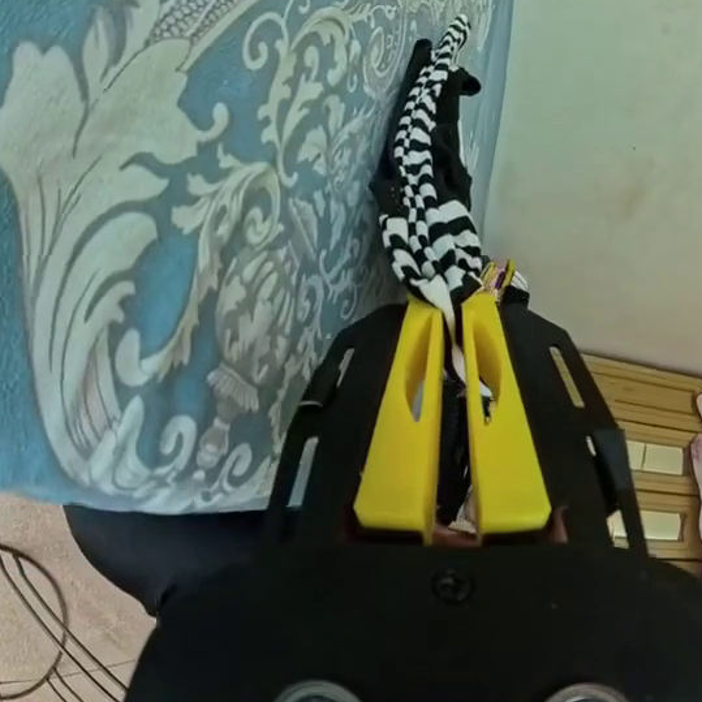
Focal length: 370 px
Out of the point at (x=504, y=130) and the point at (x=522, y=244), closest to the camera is the point at (x=504, y=130).
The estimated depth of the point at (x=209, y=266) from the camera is 14.0 cm.
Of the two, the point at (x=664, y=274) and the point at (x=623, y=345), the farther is the point at (x=623, y=345).
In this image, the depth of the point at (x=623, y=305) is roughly 141.7 cm.
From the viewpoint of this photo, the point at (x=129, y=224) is 10.1 cm away.
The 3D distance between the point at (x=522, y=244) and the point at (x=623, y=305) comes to 64.4 cm.
